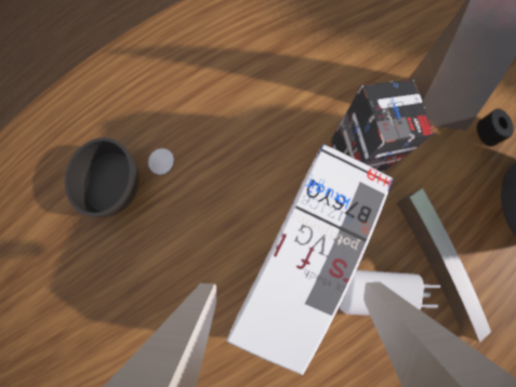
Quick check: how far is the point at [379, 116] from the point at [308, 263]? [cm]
7.5 centimetres
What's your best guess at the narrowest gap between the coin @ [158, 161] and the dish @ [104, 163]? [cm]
0.8 centimetres
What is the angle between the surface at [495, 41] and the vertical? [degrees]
18 degrees
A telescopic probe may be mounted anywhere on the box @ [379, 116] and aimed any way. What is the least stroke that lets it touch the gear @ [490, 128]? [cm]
10.0 centimetres
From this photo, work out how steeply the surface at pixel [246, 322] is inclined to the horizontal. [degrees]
1 degree
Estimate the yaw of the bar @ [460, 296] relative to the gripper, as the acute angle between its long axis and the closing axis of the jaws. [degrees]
61 degrees
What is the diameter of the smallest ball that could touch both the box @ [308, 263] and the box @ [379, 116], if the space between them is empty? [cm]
0.8 centimetres
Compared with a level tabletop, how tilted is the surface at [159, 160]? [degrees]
0 degrees
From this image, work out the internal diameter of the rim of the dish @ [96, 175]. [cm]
4.9 centimetres
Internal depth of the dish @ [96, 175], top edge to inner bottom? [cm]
1.9 centimetres
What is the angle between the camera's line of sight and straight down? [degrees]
11 degrees
